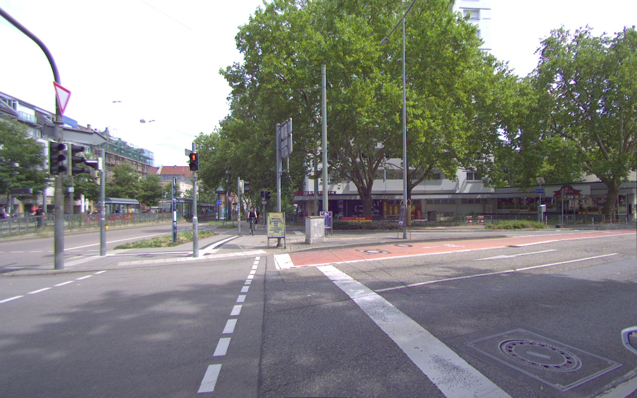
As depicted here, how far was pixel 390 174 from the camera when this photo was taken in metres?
45.8

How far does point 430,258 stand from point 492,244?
502 centimetres

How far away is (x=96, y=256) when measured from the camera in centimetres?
1069

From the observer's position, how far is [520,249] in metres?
11.5

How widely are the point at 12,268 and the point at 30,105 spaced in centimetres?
6058

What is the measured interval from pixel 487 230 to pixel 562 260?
12.0 metres

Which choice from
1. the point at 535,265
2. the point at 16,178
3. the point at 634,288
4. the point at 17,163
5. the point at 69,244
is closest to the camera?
the point at 634,288

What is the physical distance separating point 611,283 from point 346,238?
849cm

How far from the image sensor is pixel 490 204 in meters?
45.6

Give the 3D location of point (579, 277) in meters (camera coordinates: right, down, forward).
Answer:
(5.37, 1.52, 6.79)

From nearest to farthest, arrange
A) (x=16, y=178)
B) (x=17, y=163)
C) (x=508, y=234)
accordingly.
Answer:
1. (x=508, y=234)
2. (x=16, y=178)
3. (x=17, y=163)

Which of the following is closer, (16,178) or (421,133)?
(421,133)

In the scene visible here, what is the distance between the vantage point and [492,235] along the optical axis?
16.4m

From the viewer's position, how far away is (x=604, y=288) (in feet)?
19.4

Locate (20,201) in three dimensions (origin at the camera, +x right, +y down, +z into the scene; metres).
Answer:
(-46.20, 0.04, 50.23)

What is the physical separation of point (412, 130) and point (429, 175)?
2826 centimetres

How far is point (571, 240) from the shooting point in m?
13.9

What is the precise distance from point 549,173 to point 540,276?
6685 cm

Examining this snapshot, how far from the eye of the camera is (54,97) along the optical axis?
8.30 meters

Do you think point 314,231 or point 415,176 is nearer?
point 314,231

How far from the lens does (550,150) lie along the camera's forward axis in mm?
31727

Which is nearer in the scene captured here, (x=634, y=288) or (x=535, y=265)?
(x=634, y=288)

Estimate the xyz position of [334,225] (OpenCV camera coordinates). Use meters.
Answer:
(1.05, 1.82, 25.39)
